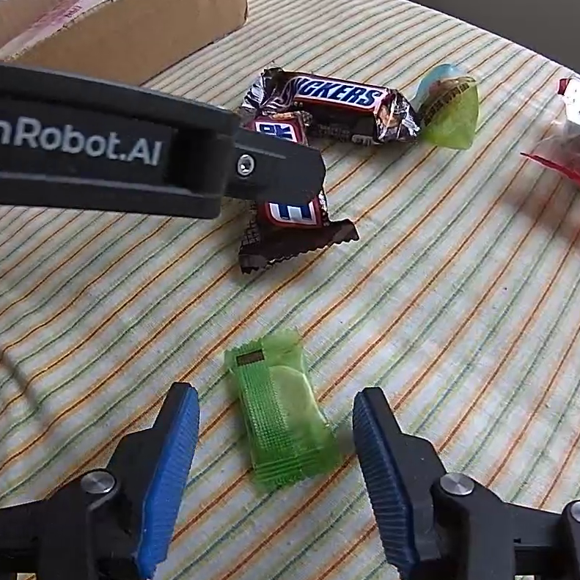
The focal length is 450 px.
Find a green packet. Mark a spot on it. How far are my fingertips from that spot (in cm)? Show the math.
Where the fingertips would meet: pixel (274, 406), depth: about 12.9 cm
Green packet: pixel (290, 436), depth: about 12.4 cm
Forward = object depth - fingertip depth = 12.4 - 12.9 = -0.5 cm
Right of the fingertips: about 0.5 cm
Down from the fingertips: about 0.8 cm
Straight-line distance = sqrt(forward^2 + right^2 + down^2) = sqrt((-0.5)^2 + 0.5^2 + 0.8^2) = 1.1 cm
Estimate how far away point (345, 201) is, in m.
0.18
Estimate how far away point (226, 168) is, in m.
0.07
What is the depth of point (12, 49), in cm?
25.0
